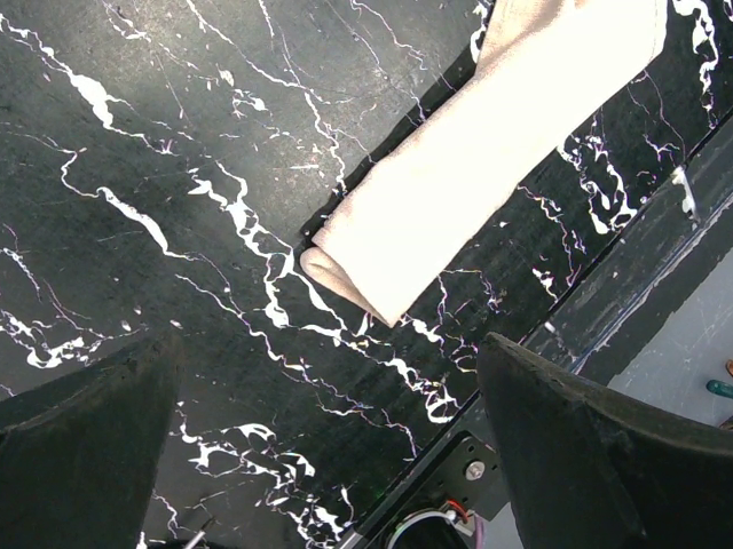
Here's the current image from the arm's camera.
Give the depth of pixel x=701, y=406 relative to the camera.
57cm.
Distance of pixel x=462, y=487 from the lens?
45cm.
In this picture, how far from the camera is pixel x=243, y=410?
33cm.
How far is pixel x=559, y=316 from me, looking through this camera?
43cm.
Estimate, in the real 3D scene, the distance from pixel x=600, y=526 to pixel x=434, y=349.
30cm.
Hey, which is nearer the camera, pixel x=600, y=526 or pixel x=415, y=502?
Pixel x=600, y=526.
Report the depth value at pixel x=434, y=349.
39cm.
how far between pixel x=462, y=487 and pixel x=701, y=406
31cm.
